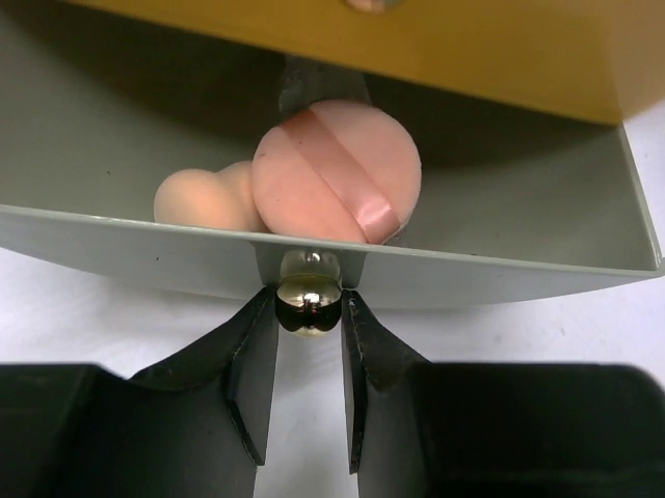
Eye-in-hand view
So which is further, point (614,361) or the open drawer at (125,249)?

point (614,361)

